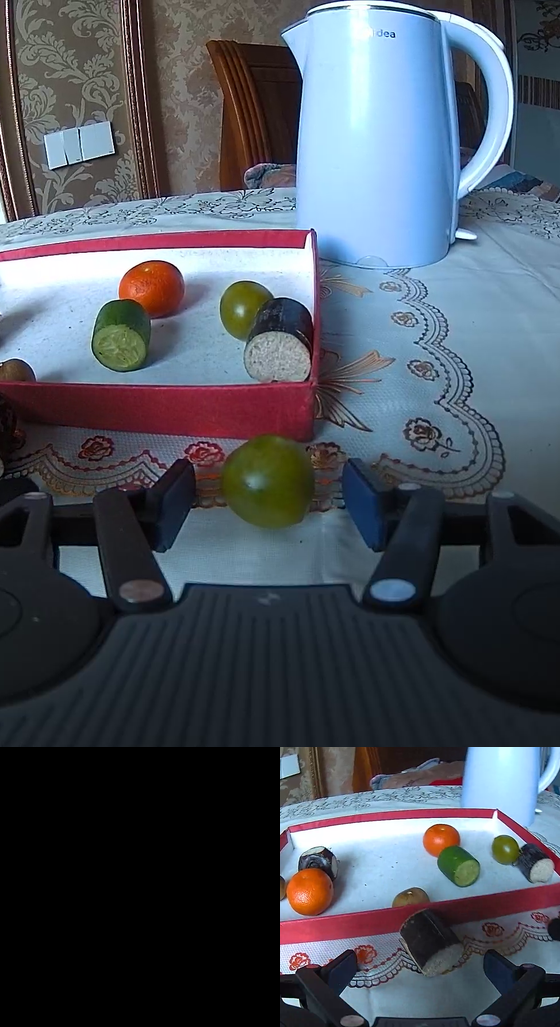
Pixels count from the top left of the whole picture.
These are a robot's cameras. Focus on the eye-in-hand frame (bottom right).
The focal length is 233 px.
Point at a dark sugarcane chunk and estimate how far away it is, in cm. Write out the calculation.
Location: (431, 942)
Opposite edges: (410, 957), (451, 928)
Span in pixels = √((451 − 410)² + (957 − 928)²) = 50 px
Physical span ≈ 3.2 cm
Distance from the camera = focal length × physical span / span in pixels = 233 × 3.2 / 50 = 14.9 cm
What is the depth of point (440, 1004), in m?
0.136
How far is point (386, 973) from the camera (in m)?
0.154
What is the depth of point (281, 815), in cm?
44.6
